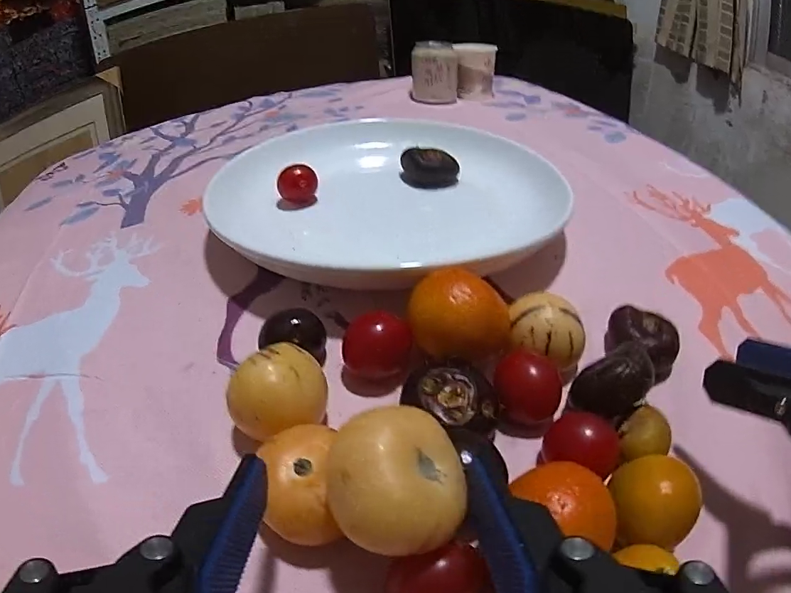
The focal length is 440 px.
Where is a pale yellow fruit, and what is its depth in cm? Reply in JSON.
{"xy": [397, 483], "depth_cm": 10.7}
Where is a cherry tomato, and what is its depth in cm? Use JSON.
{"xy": [527, 380], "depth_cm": 16.7}
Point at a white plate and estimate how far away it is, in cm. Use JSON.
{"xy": [369, 232], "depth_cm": 27.8}
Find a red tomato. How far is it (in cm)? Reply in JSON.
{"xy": [578, 438], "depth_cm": 14.5}
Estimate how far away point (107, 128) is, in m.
1.048
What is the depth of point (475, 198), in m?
0.310
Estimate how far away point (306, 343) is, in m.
0.197
